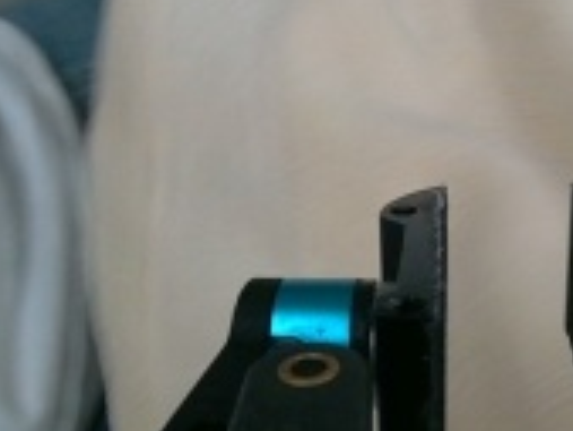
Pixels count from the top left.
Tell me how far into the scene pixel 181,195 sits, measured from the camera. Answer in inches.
Approximately 8.9 inches.

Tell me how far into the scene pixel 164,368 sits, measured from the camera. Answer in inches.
Approximately 7.8 inches.

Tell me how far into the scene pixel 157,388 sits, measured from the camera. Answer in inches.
Approximately 7.7 inches.

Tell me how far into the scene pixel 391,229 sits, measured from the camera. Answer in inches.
Approximately 4.0 inches.

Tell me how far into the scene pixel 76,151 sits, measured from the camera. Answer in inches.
Approximately 12.1 inches.

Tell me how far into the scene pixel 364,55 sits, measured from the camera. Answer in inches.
Approximately 9.7 inches.

